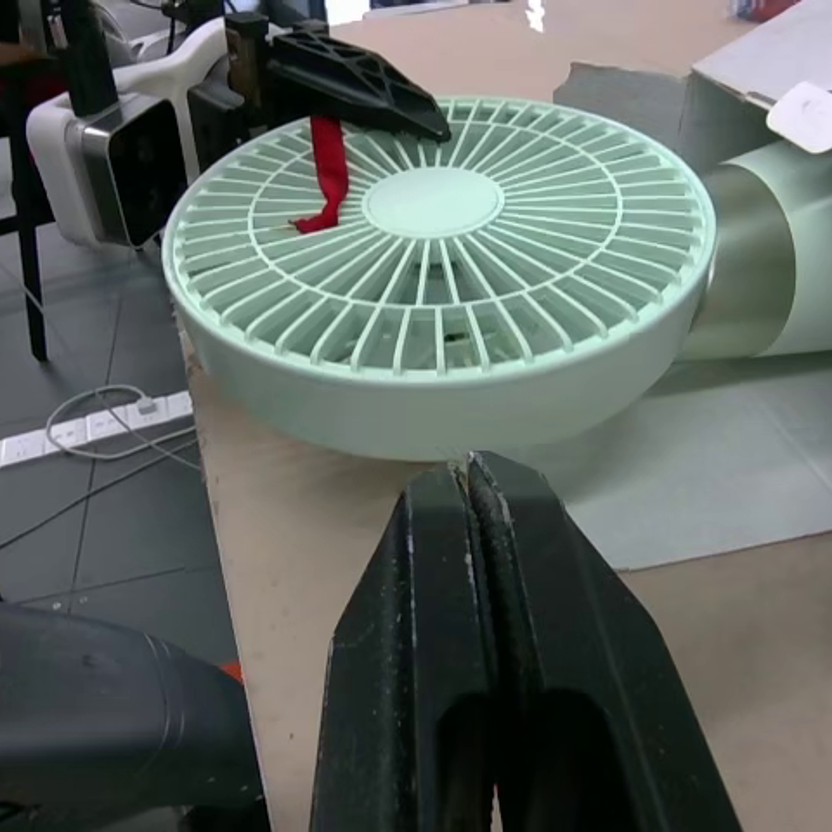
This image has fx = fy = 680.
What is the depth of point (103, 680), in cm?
34.1
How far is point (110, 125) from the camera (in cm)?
20.7
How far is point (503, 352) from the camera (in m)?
0.147
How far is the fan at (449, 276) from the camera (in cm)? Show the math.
Actual size ≈ 12.9 cm
Edges: (183, 318), (714, 236)
Size in the image = √((714 - 183)² + (318 - 236)²) = 537 px
Depth = focal length · actual size / size in the image = 680 · 12.9 / 537 = 16.3 cm
